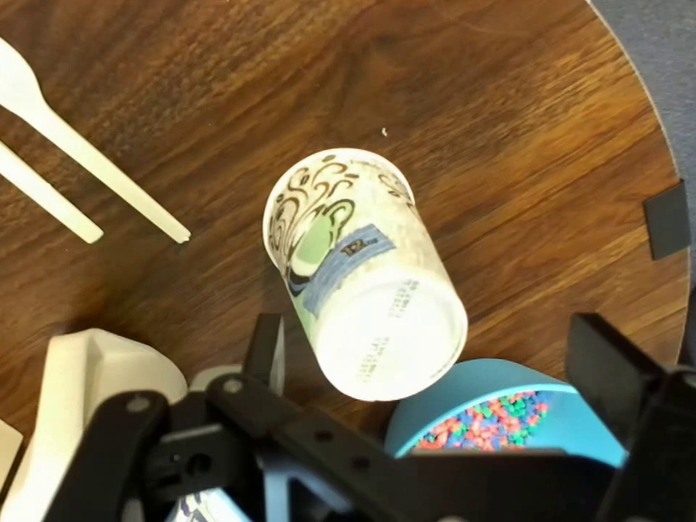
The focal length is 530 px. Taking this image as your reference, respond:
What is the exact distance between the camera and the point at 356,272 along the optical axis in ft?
0.66

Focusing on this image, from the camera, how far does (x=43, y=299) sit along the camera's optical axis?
0.955 feet

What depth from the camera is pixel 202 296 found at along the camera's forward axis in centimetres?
31.1

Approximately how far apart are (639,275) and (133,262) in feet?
1.08

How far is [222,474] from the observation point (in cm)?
11.6

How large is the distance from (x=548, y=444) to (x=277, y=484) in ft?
1.28

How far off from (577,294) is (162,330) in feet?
0.90

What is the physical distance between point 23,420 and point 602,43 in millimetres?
402

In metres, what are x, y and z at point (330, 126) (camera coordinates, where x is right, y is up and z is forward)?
(-0.009, 0.070, 0.277)

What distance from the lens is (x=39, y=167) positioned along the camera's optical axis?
25.7 centimetres

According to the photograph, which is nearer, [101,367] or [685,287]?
[101,367]

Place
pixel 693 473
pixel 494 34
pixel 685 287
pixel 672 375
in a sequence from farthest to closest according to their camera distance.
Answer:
pixel 685 287 → pixel 494 34 → pixel 672 375 → pixel 693 473

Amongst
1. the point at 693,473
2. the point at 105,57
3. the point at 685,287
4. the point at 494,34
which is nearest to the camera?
the point at 693,473

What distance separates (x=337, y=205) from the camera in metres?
0.24

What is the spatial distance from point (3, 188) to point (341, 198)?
0.17 m

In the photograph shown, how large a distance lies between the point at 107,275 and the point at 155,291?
0.03 metres

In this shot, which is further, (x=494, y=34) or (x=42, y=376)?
(x=42, y=376)

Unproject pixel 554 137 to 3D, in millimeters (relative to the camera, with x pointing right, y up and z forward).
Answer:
(117, 70, 307)

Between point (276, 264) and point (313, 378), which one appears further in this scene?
point (313, 378)

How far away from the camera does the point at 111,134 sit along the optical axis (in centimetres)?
25.7

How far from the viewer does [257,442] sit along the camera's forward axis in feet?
0.32

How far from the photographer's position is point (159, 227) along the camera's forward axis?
0.28 m

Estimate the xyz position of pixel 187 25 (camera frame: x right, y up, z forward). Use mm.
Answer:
(-74, 108, 241)
